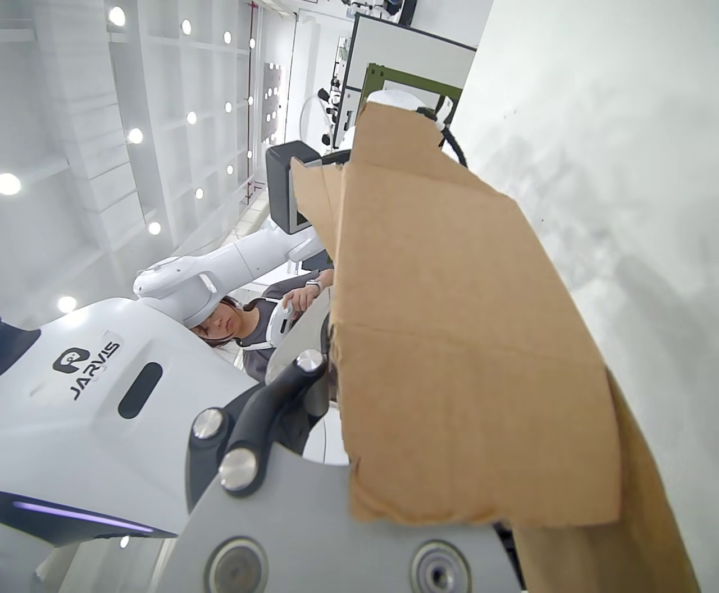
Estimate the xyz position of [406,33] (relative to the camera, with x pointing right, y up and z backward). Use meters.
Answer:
(0.271, 1.200, -1.192)

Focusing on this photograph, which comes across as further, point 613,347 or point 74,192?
point 74,192

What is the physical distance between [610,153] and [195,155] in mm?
6611

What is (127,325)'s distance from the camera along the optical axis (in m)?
0.333

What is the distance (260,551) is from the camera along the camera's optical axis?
0.046m

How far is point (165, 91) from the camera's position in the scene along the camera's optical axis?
4.290 meters

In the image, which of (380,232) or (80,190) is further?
(80,190)

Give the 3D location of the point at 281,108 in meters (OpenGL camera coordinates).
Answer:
(-1.698, 4.355, -6.406)

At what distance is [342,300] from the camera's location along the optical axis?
2.59 inches

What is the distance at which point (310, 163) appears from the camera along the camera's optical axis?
0.645ft

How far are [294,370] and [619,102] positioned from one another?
0.310m

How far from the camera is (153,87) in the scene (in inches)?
159.21

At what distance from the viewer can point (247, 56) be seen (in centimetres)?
595.1

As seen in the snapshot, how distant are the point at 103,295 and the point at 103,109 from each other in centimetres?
287.0

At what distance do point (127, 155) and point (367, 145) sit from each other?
5.863 m

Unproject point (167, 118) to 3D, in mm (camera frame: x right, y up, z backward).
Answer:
(-3196, 2937, -4466)

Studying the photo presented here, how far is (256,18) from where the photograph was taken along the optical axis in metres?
5.555

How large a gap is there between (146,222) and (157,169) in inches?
37.60

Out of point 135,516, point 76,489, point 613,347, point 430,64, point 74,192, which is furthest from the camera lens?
point 74,192

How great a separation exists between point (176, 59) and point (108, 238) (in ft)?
10.877

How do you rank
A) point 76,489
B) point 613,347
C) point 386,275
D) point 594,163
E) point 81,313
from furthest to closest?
1. point 81,313
2. point 76,489
3. point 594,163
4. point 613,347
5. point 386,275

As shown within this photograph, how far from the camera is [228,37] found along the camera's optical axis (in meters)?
5.277
